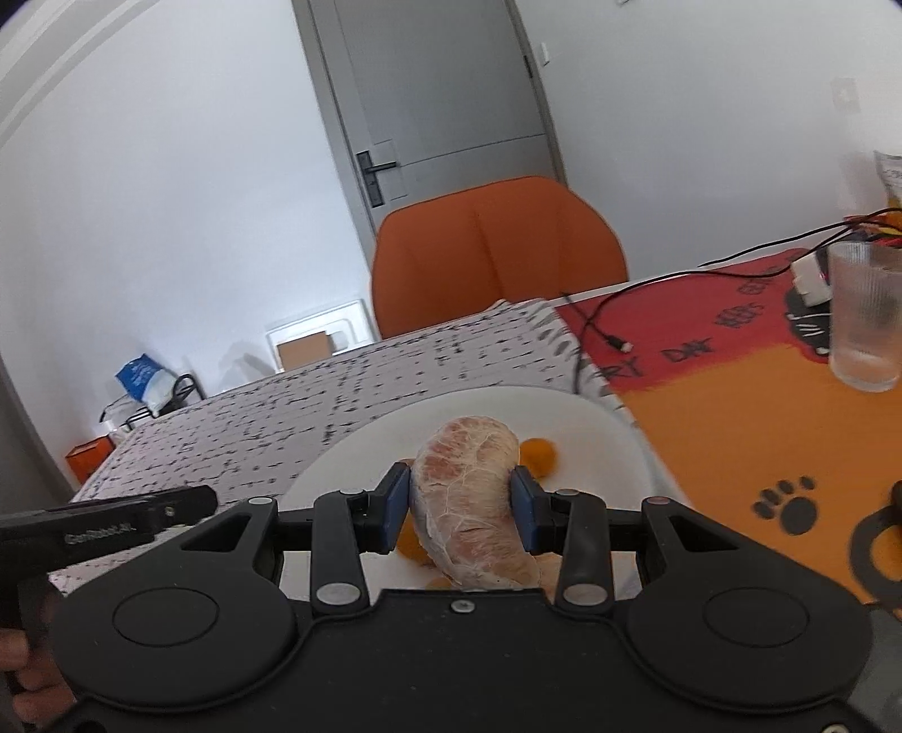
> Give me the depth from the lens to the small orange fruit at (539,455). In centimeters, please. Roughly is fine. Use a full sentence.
The small orange fruit at (539,455) has a depth from the camera of 23 centimeters.
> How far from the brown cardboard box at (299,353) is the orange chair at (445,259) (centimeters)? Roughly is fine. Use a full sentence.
The vector from the orange chair at (445,259) to the brown cardboard box at (299,353) has a length of 118 centimeters.
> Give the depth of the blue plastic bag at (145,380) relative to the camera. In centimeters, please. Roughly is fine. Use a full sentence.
Measured from the camera, the blue plastic bag at (145,380) is 155 centimeters away.
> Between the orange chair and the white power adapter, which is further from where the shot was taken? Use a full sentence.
Comparing the orange chair and the white power adapter, the more distant object is the orange chair.
